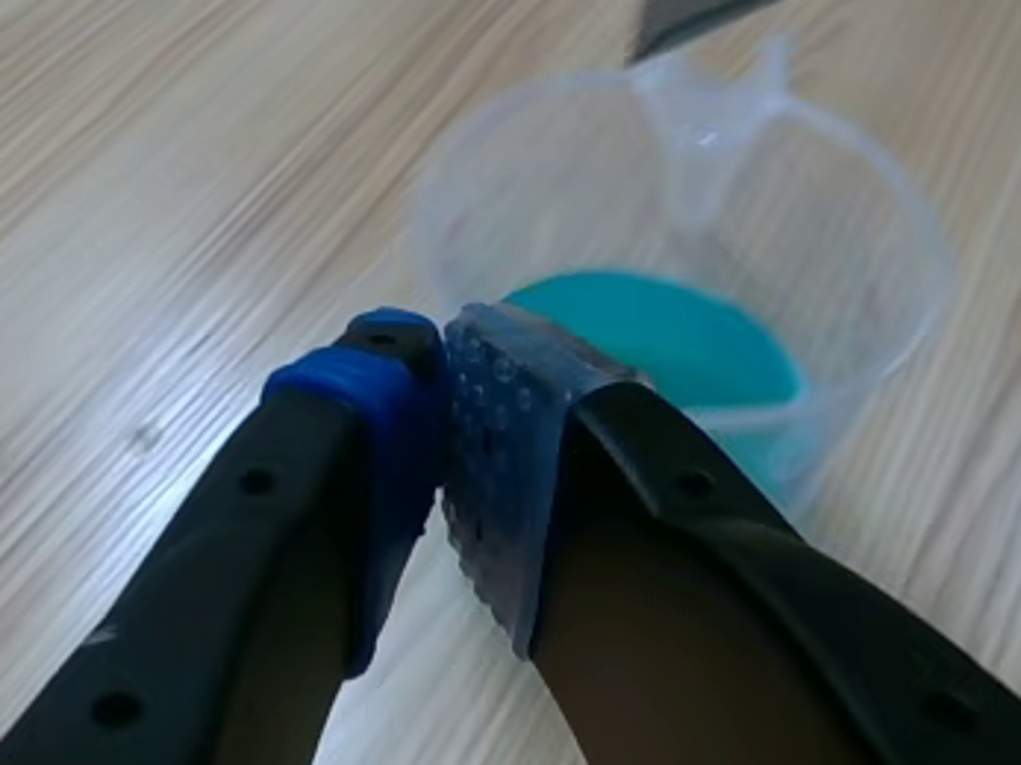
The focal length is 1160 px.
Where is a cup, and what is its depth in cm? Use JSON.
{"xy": [710, 228], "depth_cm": 25.4}
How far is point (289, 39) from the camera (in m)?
0.385
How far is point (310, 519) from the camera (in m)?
0.084
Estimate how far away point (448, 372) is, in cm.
11.6
